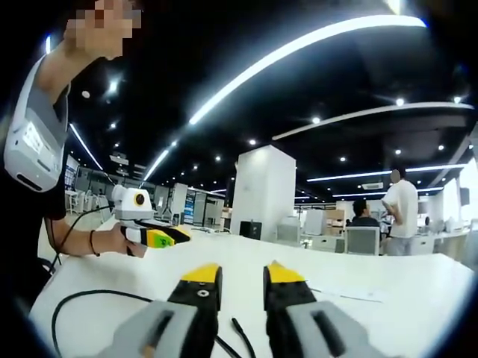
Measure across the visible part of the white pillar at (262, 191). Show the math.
Actual size ≈ 135.2 cm
Edge pixels: (235, 189), (294, 195)
Size in the image = sqrt((294 - 235)^2 + (195 - 189)^2) = 59 px
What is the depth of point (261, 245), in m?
1.003
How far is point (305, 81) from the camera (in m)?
1.751
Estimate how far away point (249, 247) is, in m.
0.875
